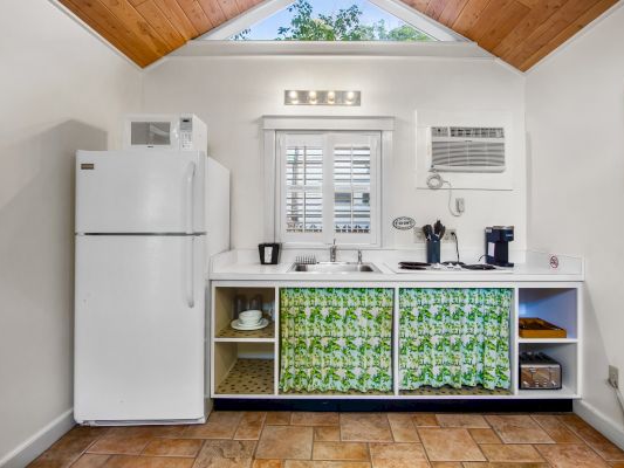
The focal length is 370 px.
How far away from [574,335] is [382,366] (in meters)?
1.21

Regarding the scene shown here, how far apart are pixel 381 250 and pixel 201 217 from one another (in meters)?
1.41

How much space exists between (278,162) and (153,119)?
0.95m

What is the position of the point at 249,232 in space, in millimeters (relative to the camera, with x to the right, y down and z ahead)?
(-486, -14, 2915)

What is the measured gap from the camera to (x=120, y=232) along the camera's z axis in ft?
6.80

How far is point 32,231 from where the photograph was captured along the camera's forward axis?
75.6 inches

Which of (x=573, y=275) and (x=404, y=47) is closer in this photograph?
(x=573, y=275)

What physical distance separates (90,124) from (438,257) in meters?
2.54

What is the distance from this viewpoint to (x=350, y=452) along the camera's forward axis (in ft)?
6.23

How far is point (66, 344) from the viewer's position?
215 cm

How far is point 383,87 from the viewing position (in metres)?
2.87

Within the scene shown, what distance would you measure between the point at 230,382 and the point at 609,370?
2.26 meters

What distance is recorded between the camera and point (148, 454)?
6.32 feet

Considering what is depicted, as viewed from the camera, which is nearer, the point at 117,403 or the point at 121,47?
the point at 117,403

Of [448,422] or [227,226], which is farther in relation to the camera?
[227,226]

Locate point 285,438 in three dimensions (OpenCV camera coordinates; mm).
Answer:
(-147, 1134, 2040)

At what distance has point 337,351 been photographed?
7.42 ft

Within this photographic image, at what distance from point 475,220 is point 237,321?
6.46 feet

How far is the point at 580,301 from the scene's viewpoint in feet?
7.10

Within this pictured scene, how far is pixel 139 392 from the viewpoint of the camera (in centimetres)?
209

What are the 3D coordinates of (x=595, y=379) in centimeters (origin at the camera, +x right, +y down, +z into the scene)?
(166, 85, 207)
